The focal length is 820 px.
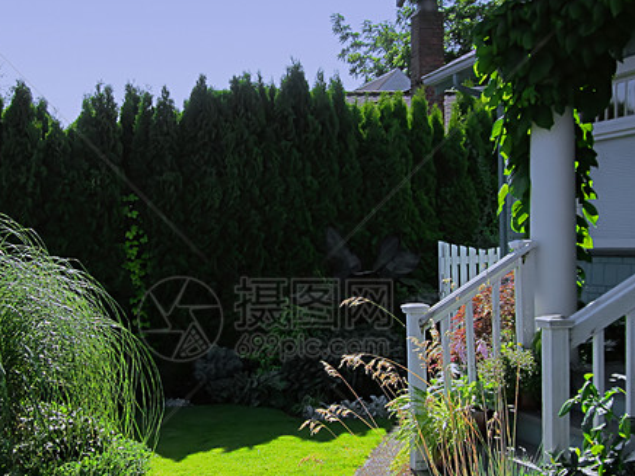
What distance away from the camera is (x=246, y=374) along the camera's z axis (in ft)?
29.5

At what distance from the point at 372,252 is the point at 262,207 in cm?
150

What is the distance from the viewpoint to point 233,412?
8378mm

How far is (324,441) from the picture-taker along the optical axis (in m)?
7.14

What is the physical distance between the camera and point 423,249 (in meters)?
10.3

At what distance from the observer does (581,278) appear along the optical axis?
642 centimetres

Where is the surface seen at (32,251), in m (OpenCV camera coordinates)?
(-2.16, 0.10, 6.14)

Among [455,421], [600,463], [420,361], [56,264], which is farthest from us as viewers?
[56,264]

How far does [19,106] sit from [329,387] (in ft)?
14.9

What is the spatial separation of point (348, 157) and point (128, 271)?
9.62ft

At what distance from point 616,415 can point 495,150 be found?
23.2 feet

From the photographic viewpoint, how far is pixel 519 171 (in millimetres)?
6000

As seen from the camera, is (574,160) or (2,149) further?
(2,149)

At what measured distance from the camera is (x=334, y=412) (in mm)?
6828

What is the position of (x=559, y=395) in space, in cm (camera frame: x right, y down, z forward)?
(122, 80, 418)

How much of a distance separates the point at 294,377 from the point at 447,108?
10.7 metres

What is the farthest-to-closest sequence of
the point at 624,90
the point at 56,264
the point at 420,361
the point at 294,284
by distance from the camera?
the point at 294,284 → the point at 624,90 → the point at 56,264 → the point at 420,361

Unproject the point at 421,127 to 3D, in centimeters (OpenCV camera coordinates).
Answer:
(126, -133, 1038)

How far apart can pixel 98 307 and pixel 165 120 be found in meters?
3.78

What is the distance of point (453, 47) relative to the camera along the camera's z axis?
3335 centimetres

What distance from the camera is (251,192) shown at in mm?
9663

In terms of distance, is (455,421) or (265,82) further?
(265,82)

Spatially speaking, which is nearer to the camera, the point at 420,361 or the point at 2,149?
the point at 420,361
